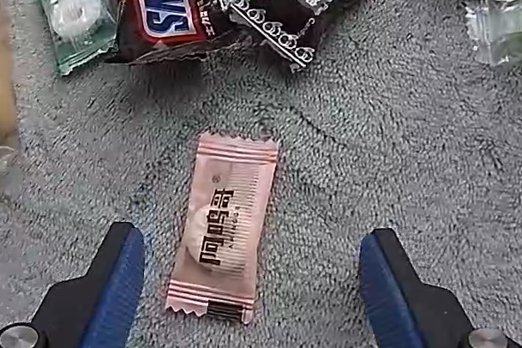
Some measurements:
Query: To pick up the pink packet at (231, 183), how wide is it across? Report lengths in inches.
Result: Roughly 0.8 in.
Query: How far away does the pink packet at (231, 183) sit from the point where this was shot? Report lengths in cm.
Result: Depth: 13.7 cm.
